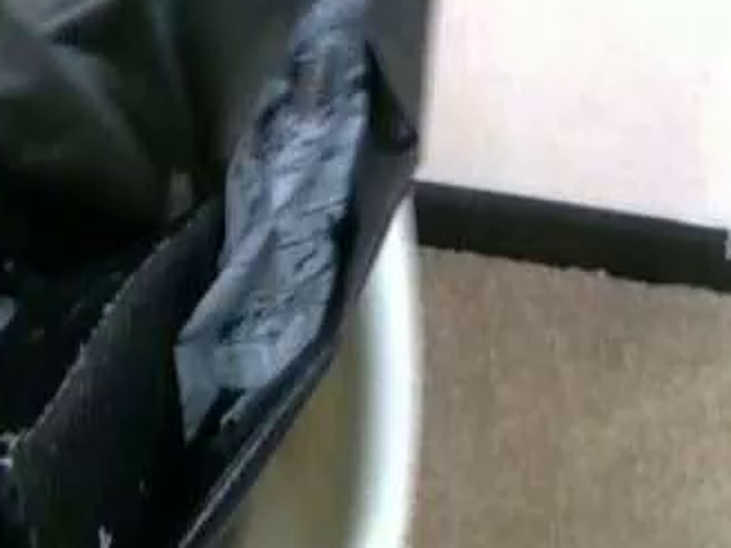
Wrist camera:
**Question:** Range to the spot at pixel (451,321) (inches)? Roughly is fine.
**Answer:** 21 in

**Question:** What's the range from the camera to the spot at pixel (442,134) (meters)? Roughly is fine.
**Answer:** 0.49 m

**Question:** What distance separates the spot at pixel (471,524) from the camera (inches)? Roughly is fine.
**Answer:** 19 in

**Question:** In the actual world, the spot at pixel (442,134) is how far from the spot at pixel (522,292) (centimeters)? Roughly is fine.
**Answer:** 13 cm

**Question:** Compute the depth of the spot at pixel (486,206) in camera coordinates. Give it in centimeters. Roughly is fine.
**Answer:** 53 cm

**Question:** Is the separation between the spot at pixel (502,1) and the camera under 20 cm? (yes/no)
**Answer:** no

